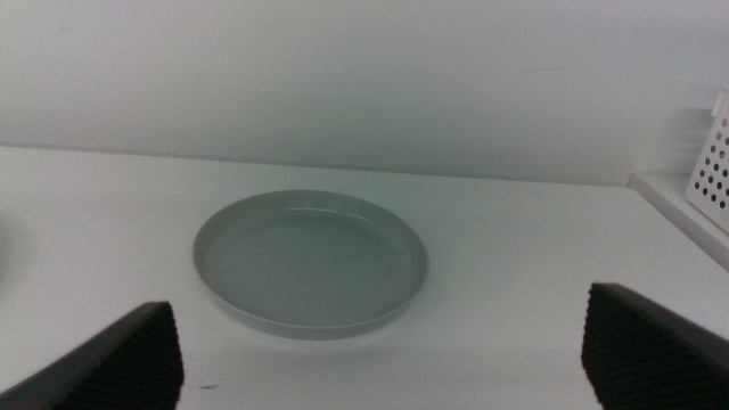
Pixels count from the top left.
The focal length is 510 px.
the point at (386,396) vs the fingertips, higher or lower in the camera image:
lower
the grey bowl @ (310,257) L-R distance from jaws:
0.052 meters to the left
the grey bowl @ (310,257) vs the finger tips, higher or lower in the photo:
higher
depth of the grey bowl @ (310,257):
0.434 meters
